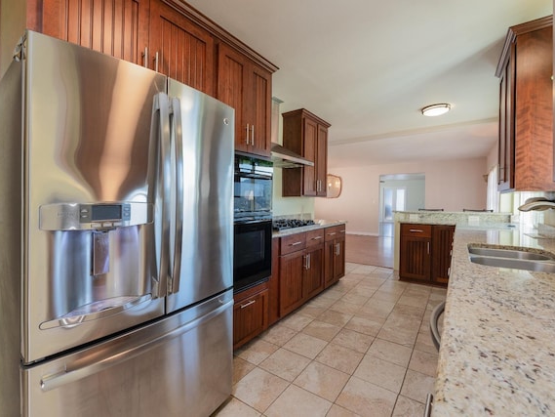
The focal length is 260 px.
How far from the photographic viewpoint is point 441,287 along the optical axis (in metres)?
3.56

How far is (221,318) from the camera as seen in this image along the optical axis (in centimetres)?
145

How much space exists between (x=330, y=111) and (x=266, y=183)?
74.3 inches

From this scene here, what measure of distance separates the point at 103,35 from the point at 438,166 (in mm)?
8521

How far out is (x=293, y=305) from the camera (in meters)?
2.65

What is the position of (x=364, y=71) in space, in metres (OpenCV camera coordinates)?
(0.85, -1.33, 2.49)

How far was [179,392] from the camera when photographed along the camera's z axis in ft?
3.99

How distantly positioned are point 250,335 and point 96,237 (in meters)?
1.50

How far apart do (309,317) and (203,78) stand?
2.33 metres

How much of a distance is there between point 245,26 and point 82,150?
5.13ft

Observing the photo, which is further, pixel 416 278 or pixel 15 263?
pixel 416 278

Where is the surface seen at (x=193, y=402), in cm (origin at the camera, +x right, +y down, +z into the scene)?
(-41, 95, 128)

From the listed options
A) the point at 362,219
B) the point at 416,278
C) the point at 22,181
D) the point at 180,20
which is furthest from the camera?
the point at 362,219

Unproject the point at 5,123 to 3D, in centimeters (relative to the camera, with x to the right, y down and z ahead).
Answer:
(-103, -32, 101)

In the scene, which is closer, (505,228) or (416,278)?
(505,228)

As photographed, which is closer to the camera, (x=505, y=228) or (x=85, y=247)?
(x=85, y=247)

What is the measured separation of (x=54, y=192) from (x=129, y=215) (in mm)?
225

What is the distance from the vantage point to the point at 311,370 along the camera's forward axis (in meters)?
1.82

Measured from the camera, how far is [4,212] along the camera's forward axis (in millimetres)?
1021

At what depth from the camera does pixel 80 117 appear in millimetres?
903

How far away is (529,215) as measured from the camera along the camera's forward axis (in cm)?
314

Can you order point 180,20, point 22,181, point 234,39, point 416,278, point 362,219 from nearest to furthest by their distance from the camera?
point 22,181
point 180,20
point 234,39
point 416,278
point 362,219

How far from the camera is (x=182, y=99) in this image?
120 centimetres
